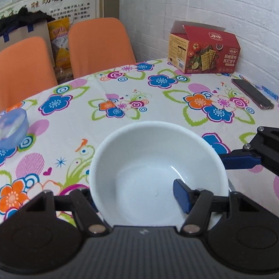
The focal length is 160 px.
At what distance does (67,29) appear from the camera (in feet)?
2.917

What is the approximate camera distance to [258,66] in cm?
40.7

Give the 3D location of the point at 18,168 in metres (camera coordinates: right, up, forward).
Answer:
(-0.212, -0.050, 0.220)

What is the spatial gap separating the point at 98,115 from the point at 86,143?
0.075m

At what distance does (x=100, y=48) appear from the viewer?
0.776 metres

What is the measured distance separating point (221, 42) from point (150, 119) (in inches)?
14.71

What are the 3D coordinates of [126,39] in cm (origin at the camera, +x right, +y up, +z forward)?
(-8.2, 59.1, 81.9)

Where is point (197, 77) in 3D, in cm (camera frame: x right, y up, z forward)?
(17.3, 18.9, 43.8)

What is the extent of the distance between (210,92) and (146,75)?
0.184m

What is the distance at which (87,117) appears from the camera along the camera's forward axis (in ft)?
1.007

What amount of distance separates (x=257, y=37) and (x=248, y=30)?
41 mm

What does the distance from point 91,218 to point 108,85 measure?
1.227ft

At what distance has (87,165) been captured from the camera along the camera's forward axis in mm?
232

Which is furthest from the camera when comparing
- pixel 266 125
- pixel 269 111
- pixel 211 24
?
pixel 211 24

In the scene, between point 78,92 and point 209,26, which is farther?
point 209,26

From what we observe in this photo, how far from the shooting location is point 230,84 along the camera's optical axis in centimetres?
42.6

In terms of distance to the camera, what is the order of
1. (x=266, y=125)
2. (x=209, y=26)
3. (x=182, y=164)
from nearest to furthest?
(x=182, y=164) < (x=266, y=125) < (x=209, y=26)

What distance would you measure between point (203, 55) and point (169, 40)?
0.434 ft

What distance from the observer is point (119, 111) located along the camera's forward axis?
318 mm

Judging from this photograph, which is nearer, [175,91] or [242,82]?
[175,91]

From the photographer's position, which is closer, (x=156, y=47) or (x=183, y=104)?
(x=183, y=104)

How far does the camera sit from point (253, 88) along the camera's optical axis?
0.402 meters

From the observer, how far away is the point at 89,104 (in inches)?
13.26
